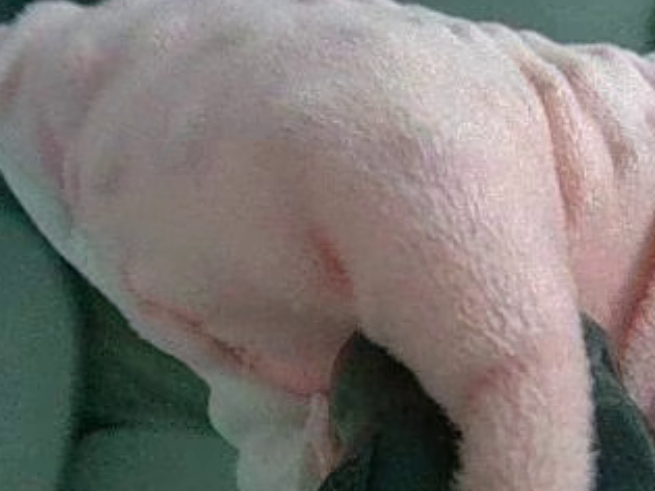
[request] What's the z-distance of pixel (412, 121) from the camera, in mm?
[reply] 79 mm
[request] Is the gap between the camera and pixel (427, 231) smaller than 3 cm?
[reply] no
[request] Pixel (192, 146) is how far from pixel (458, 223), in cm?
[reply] 5.3 cm
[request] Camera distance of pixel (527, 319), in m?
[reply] 0.065 m
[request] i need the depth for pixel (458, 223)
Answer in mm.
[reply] 70 mm
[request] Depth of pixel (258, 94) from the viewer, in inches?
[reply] 4.0 in
